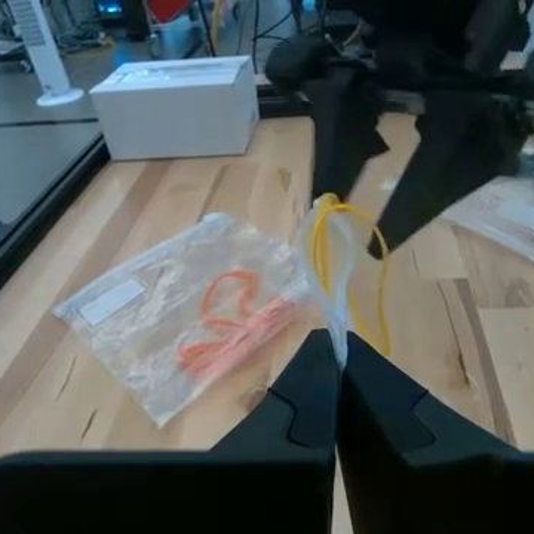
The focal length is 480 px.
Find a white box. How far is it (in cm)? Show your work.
Position in the image: (175, 106)
Opposite edges: (172, 61), (177, 156)
Size in the image = √((177 − 172)² + (156 − 61)²) = 95 px
Real size ≈ 10.7 cm
Distance from the camera = focal length × real size / size in the image = 480 × 10.7 / 95 = 54.1 cm
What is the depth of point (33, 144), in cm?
256.8
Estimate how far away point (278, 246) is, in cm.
39.0
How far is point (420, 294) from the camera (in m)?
0.33
